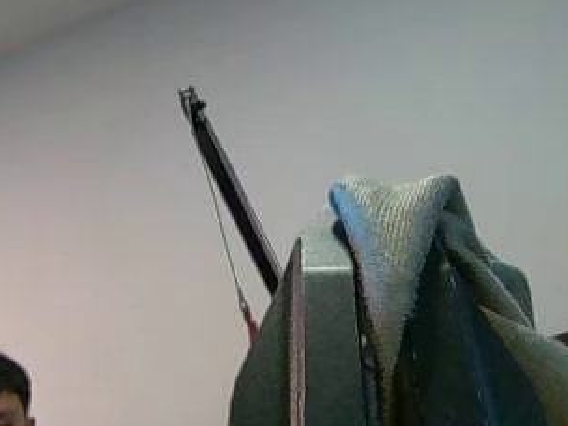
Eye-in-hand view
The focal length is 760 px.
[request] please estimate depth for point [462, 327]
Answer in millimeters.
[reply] 79 millimeters.
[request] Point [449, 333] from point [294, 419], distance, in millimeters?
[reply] 18 millimeters.
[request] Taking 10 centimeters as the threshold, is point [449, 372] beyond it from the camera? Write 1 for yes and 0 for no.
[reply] 0
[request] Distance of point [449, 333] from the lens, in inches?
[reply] 3.1 inches.
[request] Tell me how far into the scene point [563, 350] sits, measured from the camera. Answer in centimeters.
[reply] 9.1 centimeters.
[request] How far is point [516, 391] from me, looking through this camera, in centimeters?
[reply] 7.5 centimeters.
